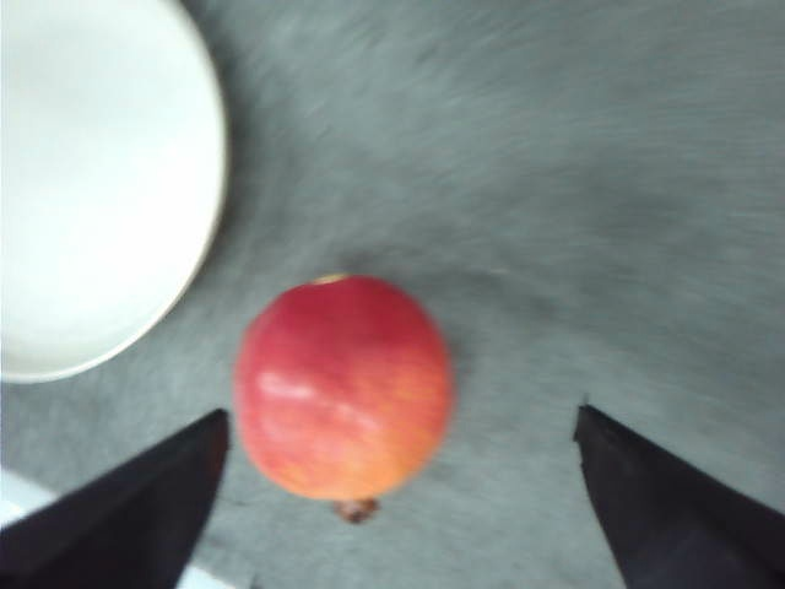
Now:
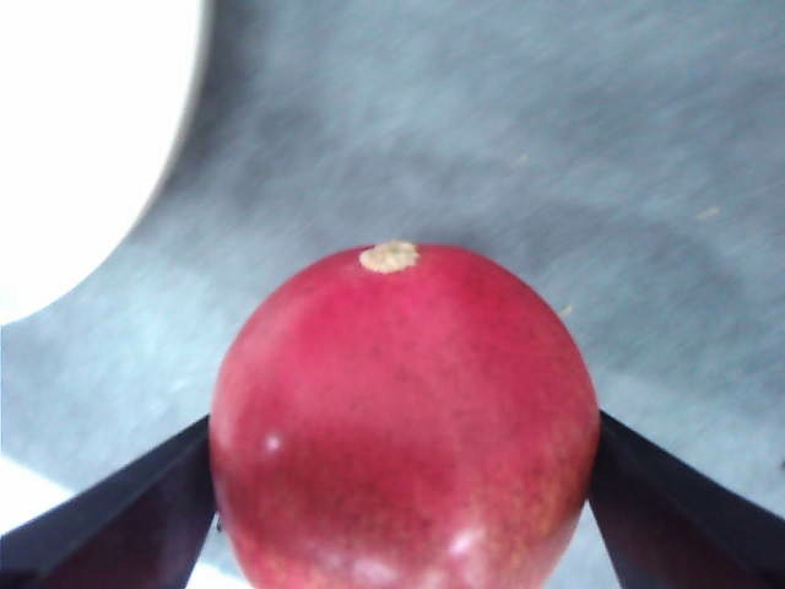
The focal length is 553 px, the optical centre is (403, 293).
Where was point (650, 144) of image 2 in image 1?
[461, 238]
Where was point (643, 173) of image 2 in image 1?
[460, 254]
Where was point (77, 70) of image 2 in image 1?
[149, 224]
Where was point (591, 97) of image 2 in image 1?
[427, 217]
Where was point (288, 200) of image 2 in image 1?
[267, 287]
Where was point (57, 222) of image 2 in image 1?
[126, 310]
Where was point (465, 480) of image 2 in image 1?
[334, 364]
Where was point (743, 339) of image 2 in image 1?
[533, 343]
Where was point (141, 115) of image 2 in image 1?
[184, 244]
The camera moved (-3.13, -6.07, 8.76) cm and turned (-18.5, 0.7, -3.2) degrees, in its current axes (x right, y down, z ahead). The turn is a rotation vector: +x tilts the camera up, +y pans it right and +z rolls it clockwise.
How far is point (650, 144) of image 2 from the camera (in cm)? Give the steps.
In image 1: (461, 238)
Lens distortion: small
Without the rotation = (461, 238) rotated by (18.5, -0.7, 3.2) degrees = (468, 49)
Parallax in x = 468 − 650 = -182 px
Pixels from centre = 468 − 403 = 65 px
Depth = (focal length × move right − pixels from centre × move ahead) ÷ parallax = (553 × (-3.13) − 65 × 8.76) ÷ (-182) = (-1730.89 − 569.4) ÷ (-182) = -2300.29 ÷ (-182) = 12.6 cm
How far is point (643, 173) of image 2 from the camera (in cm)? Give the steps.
In image 1: (460, 254)
Lens distortion: small
Without the rotation = (460, 254) rotated by (18.5, -0.7, 3.2) degrees = (465, 67)
Parallax in x = 465 − 643 = -178 px
Pixels from centre = 465 − 403 = 62 px
Depth = (focal length × move right − pixels from centre × move ahead) ÷ parallax = (553 × (-3.13) − 62 × 8.76) ÷ (-178) = (-1730.89 − 543.12) ÷ (-178) = -2274.01 ÷ (-178) = 12.8 cm
